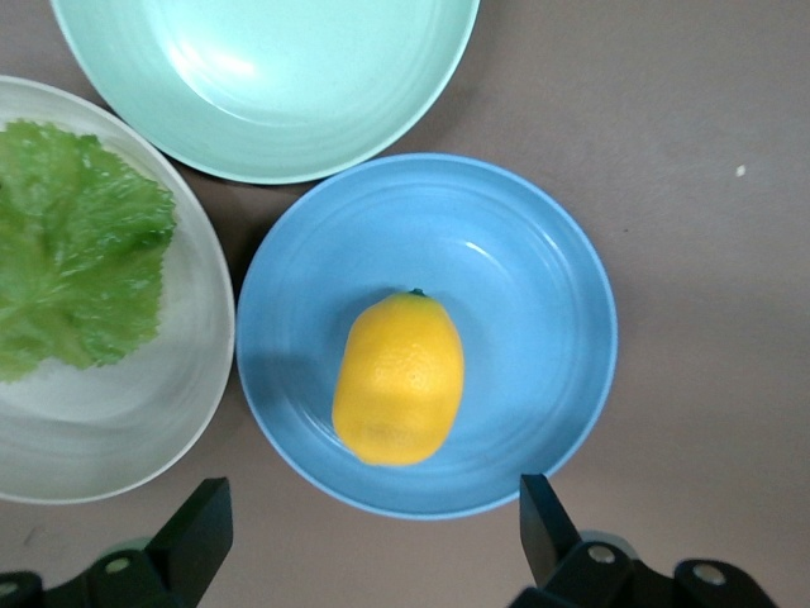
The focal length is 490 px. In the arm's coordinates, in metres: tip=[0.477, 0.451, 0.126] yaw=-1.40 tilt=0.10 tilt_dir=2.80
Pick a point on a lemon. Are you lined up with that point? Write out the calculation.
Lemon: at (399, 379)
Going straight down, the gripper lands at: (388, 415)
Gap right in the picture ~ 0.005 m
Gap up in the picture ~ 0.016 m
Picture right, in the arm's axes = (cos(yaw), sin(yaw)) = (cos(-1.40), sin(-1.40)) = (0.170, -0.985)
Picture up, in the arm's axes = (-sin(yaw), cos(yaw)) = (0.985, 0.170)
Move = gap right * picture right + gap up * picture up = 0.005 * (0.170, -0.985) + 0.016 * (0.985, 0.170) = (0.017, -0.002) m
Target = tip + move = (0.477, 0.451) + (0.017, -0.002) = (0.494, 0.449) m
Length of the move = sqrt(0.017**2 + (-0.002)**2) = 0.017 m
Lined up (within 0.02 m)? 0.017 < 0.02, so yes
